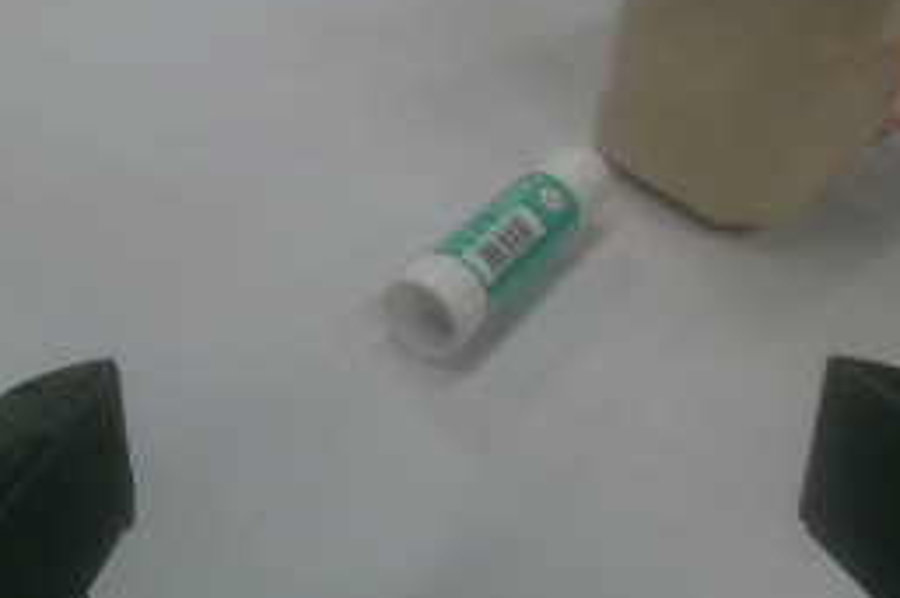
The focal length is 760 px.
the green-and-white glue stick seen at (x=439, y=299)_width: 2.2 cm.
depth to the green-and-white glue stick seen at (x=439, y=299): 19.3 cm.
